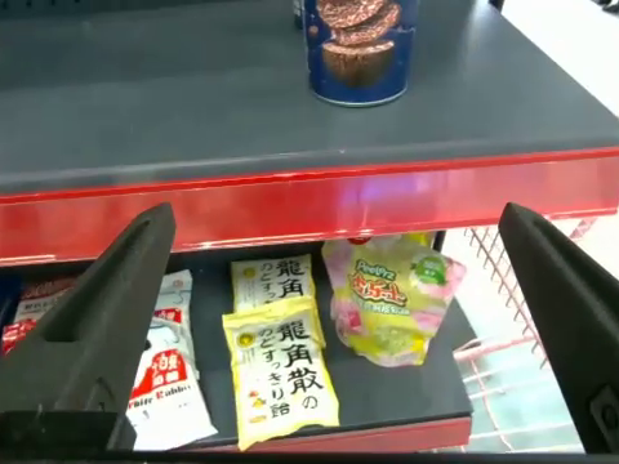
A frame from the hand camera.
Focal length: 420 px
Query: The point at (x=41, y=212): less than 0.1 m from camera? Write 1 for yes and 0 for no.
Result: 0
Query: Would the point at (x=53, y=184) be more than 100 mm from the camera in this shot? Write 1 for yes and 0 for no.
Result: 1
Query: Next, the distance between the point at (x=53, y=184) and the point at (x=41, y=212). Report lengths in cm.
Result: 1.7 cm
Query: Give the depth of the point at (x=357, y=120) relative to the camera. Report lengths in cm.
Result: 25.3 cm
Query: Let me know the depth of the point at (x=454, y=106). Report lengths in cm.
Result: 26.4 cm
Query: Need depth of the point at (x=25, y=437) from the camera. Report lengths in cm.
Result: 6.1 cm
